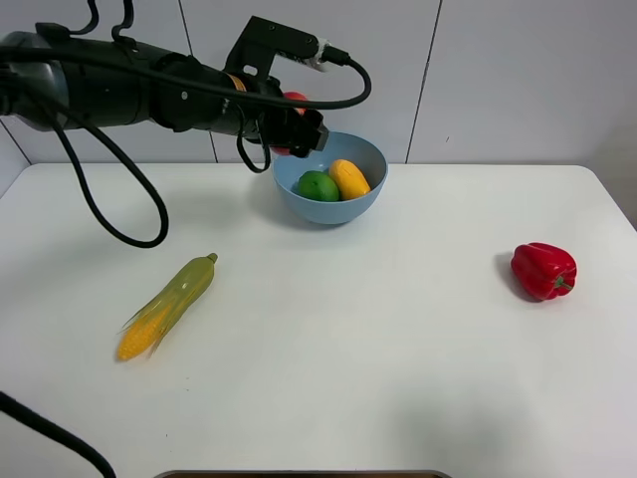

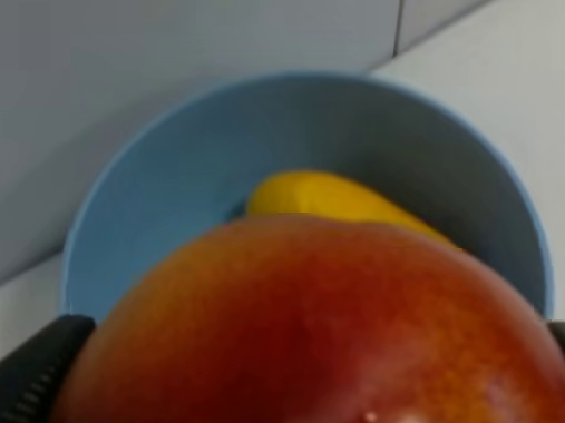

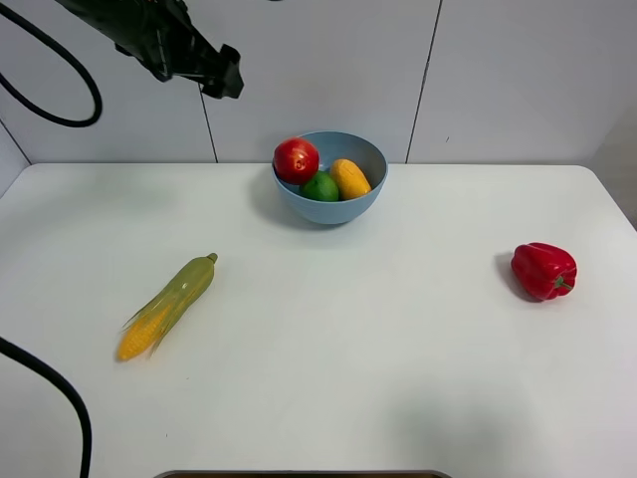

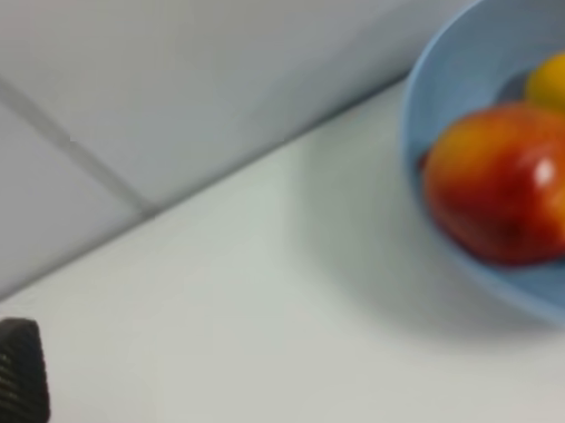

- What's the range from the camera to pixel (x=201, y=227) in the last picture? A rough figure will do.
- 419 millimetres
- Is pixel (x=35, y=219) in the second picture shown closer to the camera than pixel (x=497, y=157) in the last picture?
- no
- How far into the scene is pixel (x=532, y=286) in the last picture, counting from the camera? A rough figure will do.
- 371 millimetres
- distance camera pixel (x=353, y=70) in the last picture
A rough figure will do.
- 434 millimetres
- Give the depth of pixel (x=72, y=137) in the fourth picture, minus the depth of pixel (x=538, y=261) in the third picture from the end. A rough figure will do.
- 50 millimetres
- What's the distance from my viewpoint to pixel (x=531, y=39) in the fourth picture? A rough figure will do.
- 414 millimetres
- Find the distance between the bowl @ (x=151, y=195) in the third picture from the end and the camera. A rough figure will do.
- 362 millimetres
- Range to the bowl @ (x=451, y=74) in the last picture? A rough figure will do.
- 405 millimetres
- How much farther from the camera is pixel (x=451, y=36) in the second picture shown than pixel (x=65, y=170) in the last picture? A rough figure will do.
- 102 millimetres
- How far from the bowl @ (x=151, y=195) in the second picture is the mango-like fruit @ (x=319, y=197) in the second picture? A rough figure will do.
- 91 millimetres
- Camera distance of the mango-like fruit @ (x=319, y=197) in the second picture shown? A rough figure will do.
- 342 millimetres
